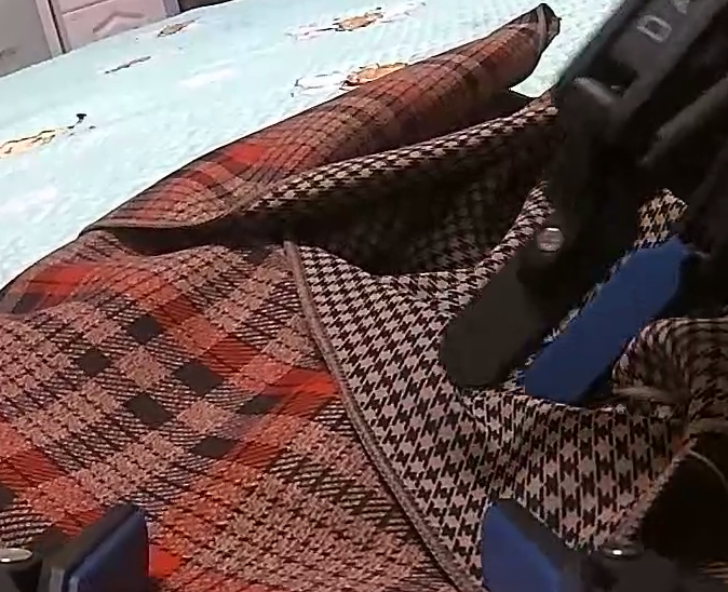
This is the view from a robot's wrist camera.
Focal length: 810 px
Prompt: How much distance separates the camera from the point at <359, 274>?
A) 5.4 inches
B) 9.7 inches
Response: B

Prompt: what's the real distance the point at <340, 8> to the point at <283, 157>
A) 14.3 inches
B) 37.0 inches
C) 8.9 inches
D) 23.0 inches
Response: B

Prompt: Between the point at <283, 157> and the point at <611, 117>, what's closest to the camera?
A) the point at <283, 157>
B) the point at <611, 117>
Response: B

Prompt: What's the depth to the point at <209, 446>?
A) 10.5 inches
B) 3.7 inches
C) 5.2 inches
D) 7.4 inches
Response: D

